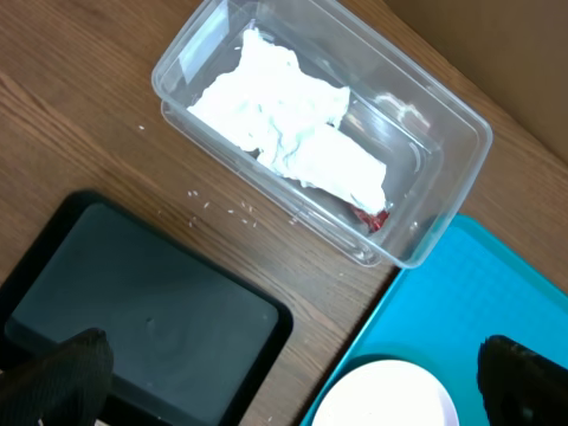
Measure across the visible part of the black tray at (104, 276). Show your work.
Physical size ≈ 28.3 cm
Opposite edges: (18, 263), (250, 401)
Size in the image = √((250 − 18)² + (401 − 263)²) = 270 px
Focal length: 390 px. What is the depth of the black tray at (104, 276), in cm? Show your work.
Depth = focal length × physical size / size in the image = 390 × 28.3 / 270 = 40.9 cm
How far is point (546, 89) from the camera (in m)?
0.470
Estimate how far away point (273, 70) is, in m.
0.455
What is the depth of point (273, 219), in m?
0.460
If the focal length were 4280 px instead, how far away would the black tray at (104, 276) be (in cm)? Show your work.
Depth = focal length × physical size / size in the image = 4280 × 28.3 / 270 = 448.6 cm
